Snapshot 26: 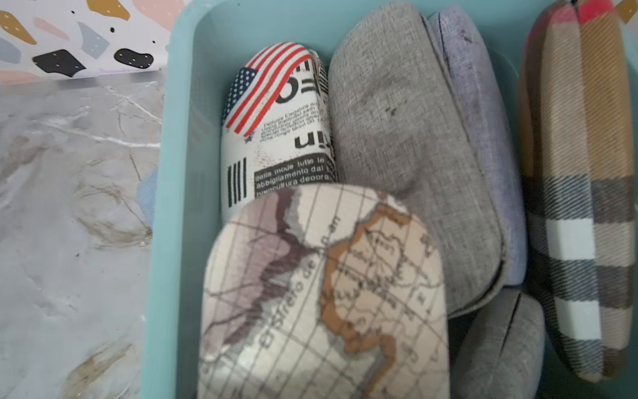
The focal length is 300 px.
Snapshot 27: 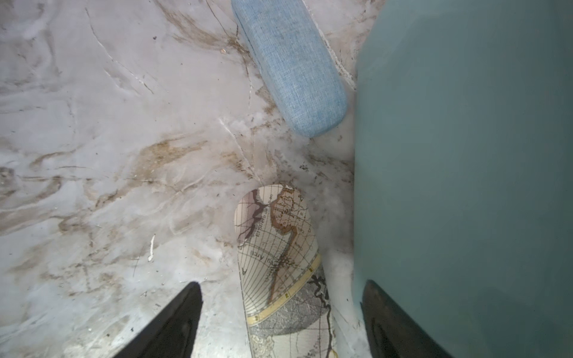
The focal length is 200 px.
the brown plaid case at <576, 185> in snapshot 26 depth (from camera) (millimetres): 113
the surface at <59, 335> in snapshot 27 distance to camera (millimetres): 145
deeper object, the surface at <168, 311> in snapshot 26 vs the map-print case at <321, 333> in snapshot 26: surface at <168, 311> in snapshot 26
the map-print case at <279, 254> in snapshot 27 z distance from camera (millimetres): 140
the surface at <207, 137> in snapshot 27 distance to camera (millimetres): 183
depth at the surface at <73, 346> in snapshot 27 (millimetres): 145
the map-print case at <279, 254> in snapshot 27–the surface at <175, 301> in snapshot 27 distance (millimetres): 73
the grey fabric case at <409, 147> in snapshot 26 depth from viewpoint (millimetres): 129
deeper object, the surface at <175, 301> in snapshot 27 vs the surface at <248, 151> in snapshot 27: surface at <248, 151> in snapshot 27
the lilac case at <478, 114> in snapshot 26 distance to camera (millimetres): 150
